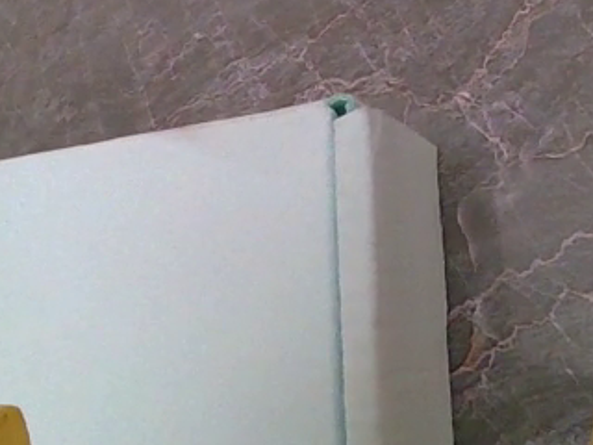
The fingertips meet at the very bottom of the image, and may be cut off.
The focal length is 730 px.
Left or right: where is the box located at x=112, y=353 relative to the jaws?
left
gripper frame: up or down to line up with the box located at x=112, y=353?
down
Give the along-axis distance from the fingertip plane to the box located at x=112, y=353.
4.0 cm
